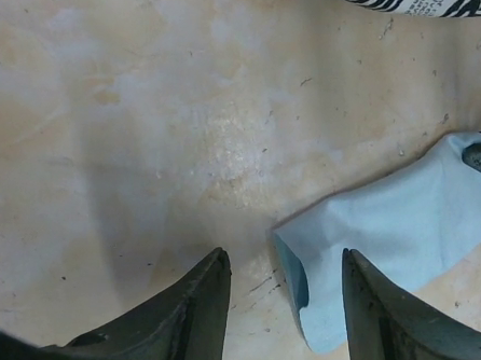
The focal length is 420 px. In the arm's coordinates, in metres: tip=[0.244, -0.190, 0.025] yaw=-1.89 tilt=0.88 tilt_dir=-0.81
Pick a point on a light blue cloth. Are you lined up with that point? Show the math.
Light blue cloth: at (415, 221)
Where the gripper would land if lowered straight down: (267, 252)
Error right in the picture ≈ 0.080 m
Error up in the picture ≈ 0.005 m
Picture right, in the arm's axes = (cos(yaw), sin(yaw)) = (cos(-1.89), sin(-1.89)) = (-0.314, -0.949)
Picture up, in the arm's axes = (-sin(yaw), cos(yaw)) = (0.949, -0.314)
Move = error right · picture right + error up · picture up = 0.080 · (-0.314, -0.949) + 0.005 · (0.949, -0.314) = (-0.020, -0.077) m
Goal = tip + move = (0.244, -0.190) + (-0.020, -0.077) = (0.224, -0.267) m
Distance to move = √((-0.020)² + (-0.077)²) = 0.080 m
Lined up (within 0.02 m)? 0.080 ≥ 0.02, so no
